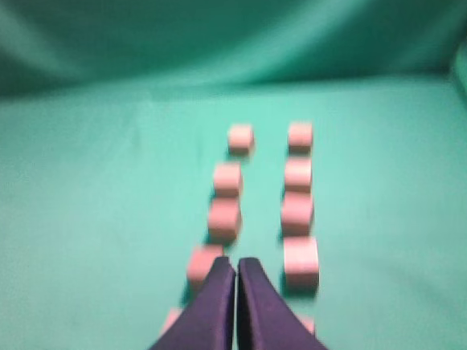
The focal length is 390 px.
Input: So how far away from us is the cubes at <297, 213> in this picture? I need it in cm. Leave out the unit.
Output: 39.5
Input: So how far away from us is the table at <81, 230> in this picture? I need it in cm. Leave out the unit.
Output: 44.6
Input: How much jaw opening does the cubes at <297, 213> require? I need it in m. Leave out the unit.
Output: 0.030
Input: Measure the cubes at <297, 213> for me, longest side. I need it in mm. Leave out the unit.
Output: 43
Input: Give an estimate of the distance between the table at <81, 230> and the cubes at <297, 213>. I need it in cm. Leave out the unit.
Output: 24.2
